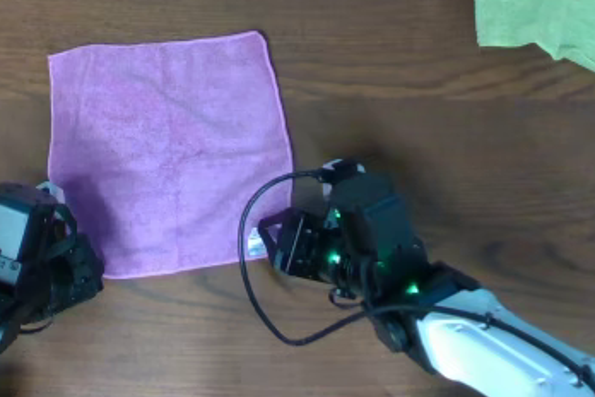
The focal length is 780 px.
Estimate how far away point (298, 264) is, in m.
0.795
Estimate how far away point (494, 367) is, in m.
0.546
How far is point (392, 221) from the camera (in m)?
0.680
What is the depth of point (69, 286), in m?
0.776
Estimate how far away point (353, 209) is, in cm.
69.4
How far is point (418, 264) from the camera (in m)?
0.699
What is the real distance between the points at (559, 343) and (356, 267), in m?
0.234
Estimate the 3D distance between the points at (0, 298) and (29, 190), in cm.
11.4
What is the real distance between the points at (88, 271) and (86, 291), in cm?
2.1
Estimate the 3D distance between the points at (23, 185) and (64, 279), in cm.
10.8
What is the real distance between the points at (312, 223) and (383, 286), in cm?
12.1
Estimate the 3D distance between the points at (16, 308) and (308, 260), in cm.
30.7
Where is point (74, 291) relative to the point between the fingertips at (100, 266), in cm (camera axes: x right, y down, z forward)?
-1.4, 1.0, -10.2
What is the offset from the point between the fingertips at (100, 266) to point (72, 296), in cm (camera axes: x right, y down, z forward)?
-1.6, 1.5, -10.1
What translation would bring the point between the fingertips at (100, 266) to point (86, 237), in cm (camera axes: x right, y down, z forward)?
-0.3, -4.4, -9.5
